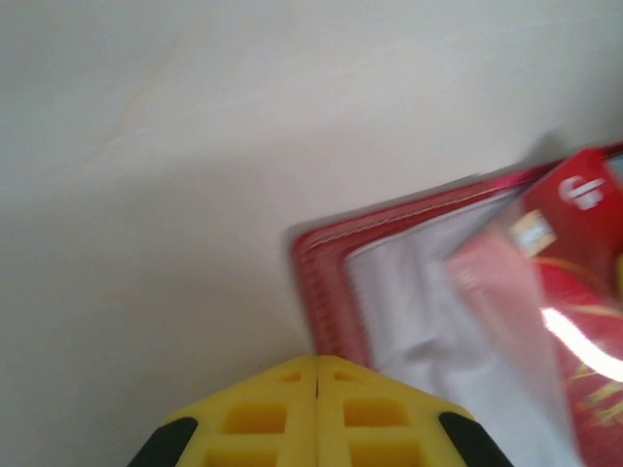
Query: Along the viewing direction, how far away is the surface at (37, 255)? Answer in a sentence.
Result: That's 79 mm.
Query: Please report the distance between the lens and the surface at (121, 188). Tell me briefly.
Result: Somewhere near 82 mm.
Query: The surface at (228, 285) is how far from the surface at (254, 85)? Tell me briefly.
Result: 47 mm
Query: How far does the surface at (120, 408) sit from the surface at (190, 381)? Answer in a sentence.
Result: I get 16 mm.
Query: Let me know whether the surface at (120, 408) is farther from the camera than 41 mm. Write 1 for yes and 0 for no.
Result: 1
